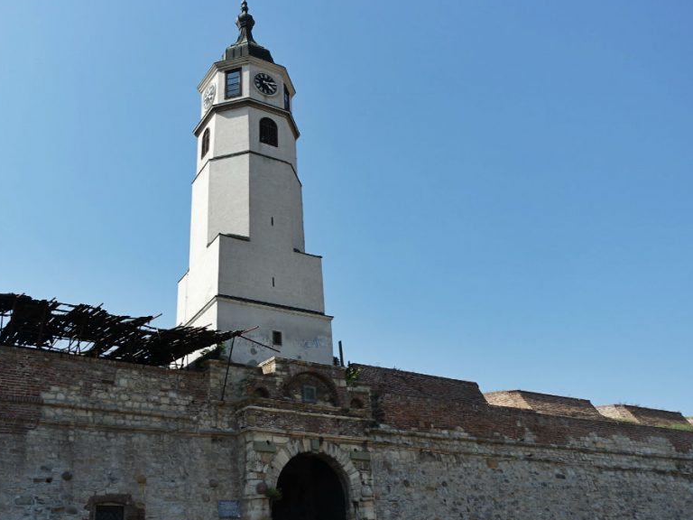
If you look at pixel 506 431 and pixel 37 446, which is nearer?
pixel 37 446

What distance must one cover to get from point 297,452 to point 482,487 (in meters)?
6.50

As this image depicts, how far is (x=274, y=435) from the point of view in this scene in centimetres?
1509

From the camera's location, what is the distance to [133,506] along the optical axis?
43.4 feet

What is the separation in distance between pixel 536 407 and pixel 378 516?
1225 cm

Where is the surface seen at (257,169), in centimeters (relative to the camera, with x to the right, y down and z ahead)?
(-319, -325, 2369)

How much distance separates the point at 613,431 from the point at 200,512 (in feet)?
51.5

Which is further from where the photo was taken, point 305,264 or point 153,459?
point 305,264

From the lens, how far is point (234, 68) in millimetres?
25452

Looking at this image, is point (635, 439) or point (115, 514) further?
point (635, 439)

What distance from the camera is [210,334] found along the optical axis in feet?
53.6

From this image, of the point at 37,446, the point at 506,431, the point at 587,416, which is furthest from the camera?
the point at 587,416

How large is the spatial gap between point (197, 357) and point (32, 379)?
22.2ft

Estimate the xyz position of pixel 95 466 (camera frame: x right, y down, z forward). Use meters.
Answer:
(-5.12, 4.20, 13.20)

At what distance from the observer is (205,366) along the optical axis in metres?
16.0

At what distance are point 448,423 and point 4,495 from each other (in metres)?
11.9

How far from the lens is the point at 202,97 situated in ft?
86.1

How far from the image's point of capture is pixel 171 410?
1469 cm

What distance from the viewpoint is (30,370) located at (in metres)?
13.3

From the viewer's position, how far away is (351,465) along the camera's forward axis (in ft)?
52.6

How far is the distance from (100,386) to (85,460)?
1617 mm

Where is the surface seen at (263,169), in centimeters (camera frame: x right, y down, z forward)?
(-298, -327, 2386)

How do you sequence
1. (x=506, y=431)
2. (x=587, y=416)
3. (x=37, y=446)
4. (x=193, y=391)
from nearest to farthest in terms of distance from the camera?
(x=37, y=446) < (x=193, y=391) < (x=506, y=431) < (x=587, y=416)
